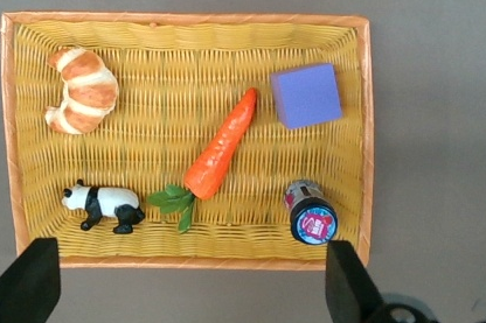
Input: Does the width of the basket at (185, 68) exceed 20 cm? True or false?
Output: True
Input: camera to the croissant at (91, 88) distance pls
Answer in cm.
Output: Roughly 49.8 cm
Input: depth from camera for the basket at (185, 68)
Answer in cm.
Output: Roughly 54.4 cm
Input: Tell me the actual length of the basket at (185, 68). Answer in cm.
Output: Roughly 39.7 cm
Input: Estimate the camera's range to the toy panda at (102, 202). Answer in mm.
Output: Roughly 529 mm
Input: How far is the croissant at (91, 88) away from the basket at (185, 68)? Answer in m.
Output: Roughly 0.112 m
